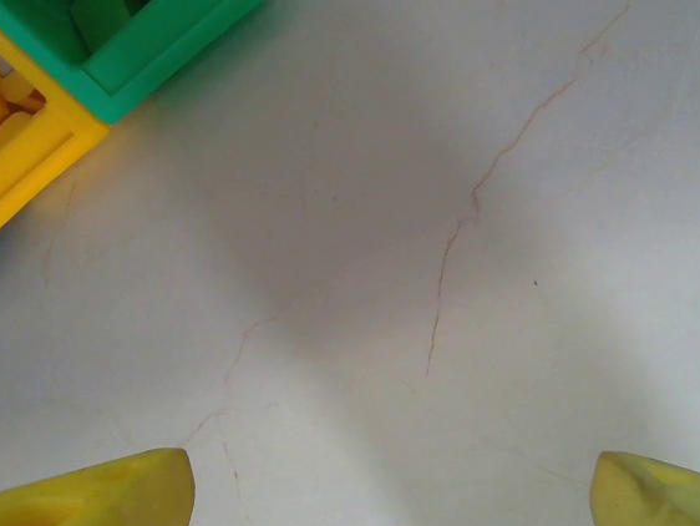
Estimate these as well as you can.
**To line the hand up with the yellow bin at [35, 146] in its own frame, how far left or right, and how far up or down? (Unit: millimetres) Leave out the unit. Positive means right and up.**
-200, 27

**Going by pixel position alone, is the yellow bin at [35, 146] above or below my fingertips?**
above

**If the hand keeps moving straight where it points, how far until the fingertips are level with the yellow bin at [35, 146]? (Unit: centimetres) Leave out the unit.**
21.0

